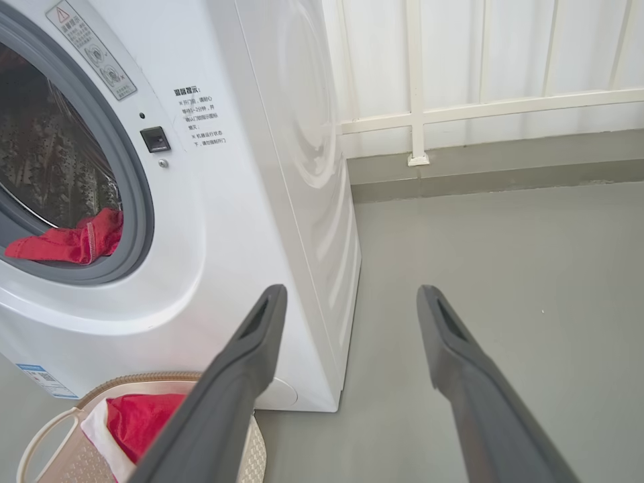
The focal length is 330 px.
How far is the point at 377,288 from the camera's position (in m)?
0.872

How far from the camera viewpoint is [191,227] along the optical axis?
1.331 ft

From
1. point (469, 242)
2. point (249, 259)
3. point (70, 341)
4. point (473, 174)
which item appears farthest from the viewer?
point (473, 174)

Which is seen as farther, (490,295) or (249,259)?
(490,295)

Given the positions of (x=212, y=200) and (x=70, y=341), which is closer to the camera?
(x=212, y=200)

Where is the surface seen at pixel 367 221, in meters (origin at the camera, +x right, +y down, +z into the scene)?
(0.167, -0.071, 1.205)

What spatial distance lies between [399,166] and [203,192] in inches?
44.47

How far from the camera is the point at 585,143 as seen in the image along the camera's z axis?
1208mm

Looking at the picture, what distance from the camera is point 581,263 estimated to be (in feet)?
2.605

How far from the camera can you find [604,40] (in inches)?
40.37

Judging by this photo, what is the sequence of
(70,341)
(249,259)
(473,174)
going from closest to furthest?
1. (249,259)
2. (70,341)
3. (473,174)

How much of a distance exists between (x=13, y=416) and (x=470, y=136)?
171.0 cm

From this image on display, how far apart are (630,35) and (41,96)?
1.623m

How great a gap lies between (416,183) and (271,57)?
96.1 centimetres

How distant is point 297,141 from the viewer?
0.455 metres

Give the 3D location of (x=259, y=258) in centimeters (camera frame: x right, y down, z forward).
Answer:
(-7.4, 2.1, 39.3)

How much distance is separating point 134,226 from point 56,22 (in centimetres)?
21.2

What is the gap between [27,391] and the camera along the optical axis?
2.659 ft

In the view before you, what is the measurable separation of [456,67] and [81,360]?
1.384 metres

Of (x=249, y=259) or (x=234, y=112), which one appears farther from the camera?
(x=249, y=259)

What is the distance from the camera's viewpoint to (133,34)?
0.287 m

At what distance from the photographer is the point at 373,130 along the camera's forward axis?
1.334 m

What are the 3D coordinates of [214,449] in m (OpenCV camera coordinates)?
(-0.020, 0.039, 0.059)
